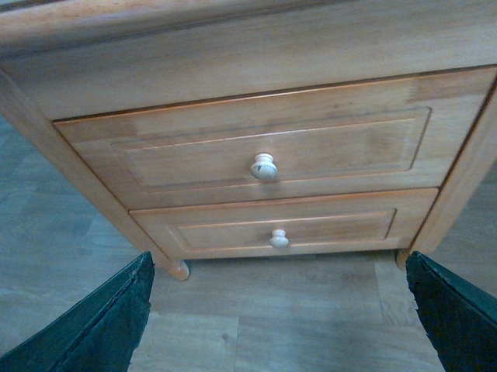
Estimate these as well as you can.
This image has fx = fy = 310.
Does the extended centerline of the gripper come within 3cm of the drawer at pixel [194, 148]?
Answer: no
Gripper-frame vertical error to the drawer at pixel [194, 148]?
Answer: down by 4.3cm
